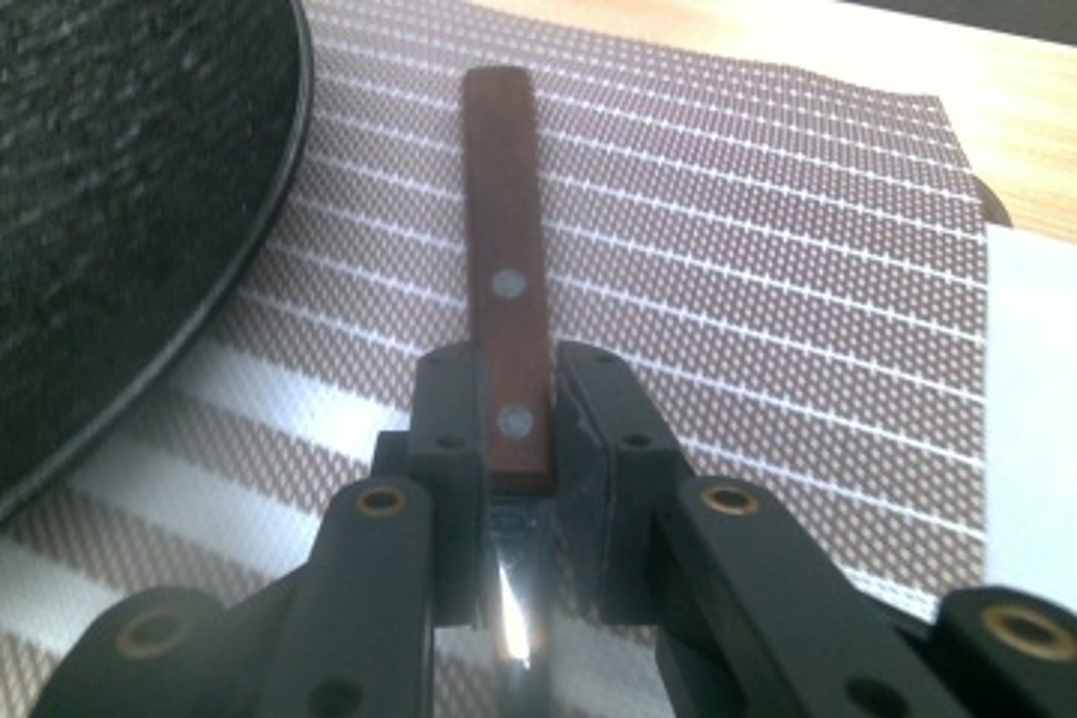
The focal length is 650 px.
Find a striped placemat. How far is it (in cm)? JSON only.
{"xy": [767, 246], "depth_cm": 13.0}
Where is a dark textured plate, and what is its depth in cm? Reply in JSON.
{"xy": [64, 139], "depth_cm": 13.9}
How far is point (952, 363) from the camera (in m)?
0.116
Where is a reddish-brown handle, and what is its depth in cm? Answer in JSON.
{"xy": [498, 127], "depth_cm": 12.2}
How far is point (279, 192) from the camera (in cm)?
10.8
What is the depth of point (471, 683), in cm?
8.9
